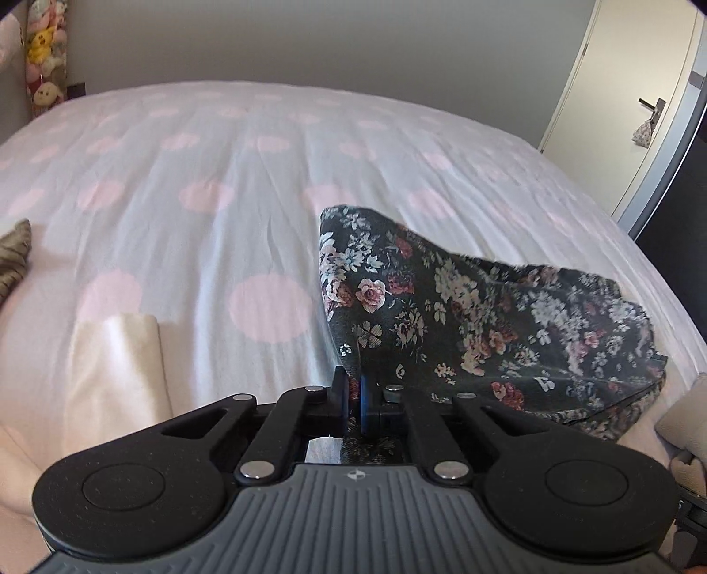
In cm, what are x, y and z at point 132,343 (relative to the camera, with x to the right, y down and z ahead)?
(-16.0, 3.6, 19.4)

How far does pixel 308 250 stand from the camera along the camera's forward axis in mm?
308

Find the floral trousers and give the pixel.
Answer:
[464,309]

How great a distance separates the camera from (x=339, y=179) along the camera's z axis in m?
0.421

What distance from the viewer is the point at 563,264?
40.6 cm

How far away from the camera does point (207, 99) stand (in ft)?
1.981

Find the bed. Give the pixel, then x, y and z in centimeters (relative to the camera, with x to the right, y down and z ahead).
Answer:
[221, 177], at (-16.8, -14.5, 36.9)

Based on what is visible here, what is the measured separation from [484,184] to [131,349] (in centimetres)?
55.6

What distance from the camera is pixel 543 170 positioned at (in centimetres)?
73.0

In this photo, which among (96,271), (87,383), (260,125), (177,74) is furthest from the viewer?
(177,74)

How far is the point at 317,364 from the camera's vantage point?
0.224 meters

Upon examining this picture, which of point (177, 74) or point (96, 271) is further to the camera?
point (177, 74)

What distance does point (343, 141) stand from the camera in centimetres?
52.3

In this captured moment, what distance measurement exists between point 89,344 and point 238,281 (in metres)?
0.136

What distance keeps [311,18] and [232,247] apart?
2.953 feet

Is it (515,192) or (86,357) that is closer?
(86,357)

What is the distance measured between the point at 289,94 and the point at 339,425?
0.829m

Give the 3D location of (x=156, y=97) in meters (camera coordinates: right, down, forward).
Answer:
(-0.498, -0.490, 0.598)

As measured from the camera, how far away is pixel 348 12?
0.733m
